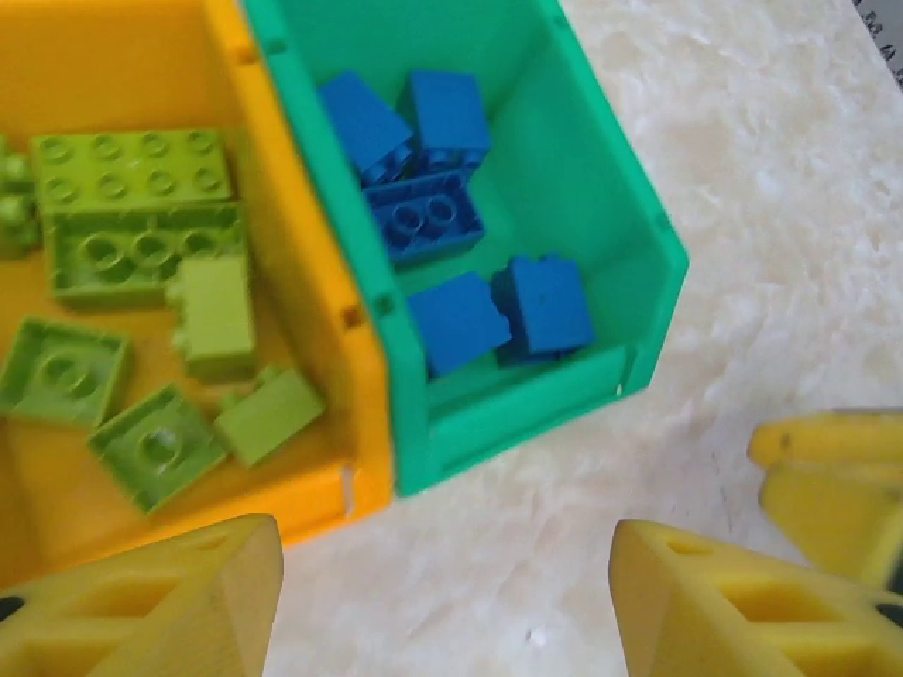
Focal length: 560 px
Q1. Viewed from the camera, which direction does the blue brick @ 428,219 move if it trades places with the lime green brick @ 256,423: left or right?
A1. Left

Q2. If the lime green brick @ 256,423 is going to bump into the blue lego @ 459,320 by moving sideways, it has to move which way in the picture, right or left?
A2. Right

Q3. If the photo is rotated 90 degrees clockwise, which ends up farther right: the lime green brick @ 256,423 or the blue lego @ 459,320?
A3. The blue lego

